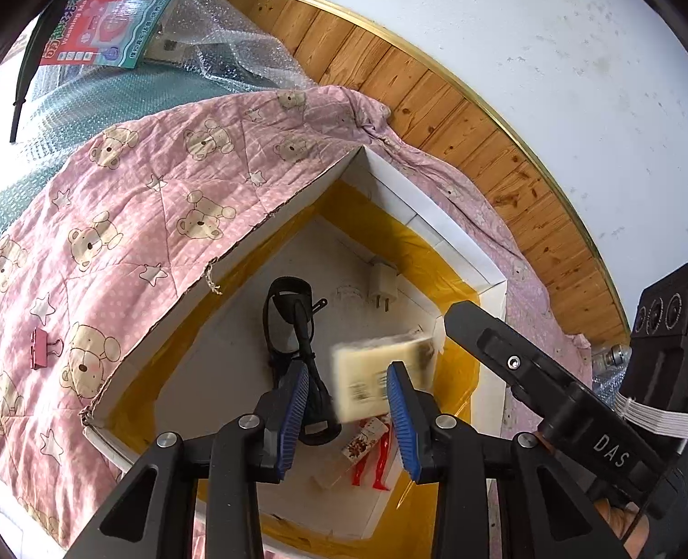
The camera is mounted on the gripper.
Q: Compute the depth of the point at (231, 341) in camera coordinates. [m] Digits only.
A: 0.222
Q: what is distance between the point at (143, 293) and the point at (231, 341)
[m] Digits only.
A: 0.093
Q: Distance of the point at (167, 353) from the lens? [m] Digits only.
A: 0.131
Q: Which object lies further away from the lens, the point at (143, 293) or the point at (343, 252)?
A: point at (343, 252)
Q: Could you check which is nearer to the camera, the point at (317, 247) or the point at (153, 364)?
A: point at (153, 364)
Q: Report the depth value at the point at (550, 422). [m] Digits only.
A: 0.064
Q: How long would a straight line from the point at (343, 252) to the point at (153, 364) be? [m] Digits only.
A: 0.254
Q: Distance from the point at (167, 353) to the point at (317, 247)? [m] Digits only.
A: 0.215
